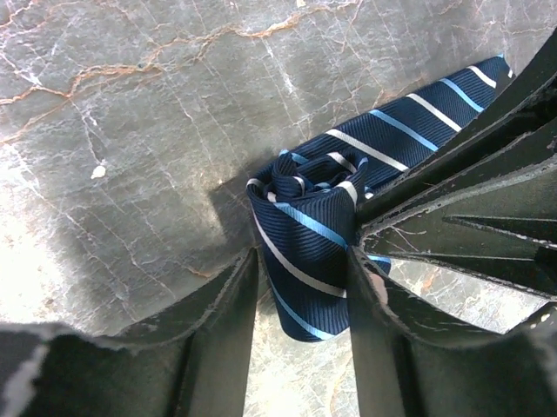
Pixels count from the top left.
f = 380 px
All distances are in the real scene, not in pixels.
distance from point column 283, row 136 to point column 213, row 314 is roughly 3.7 inches
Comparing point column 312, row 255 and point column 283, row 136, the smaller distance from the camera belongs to point column 312, row 255.
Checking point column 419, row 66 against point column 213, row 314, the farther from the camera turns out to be point column 419, row 66.
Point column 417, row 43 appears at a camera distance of 7.4 inches.
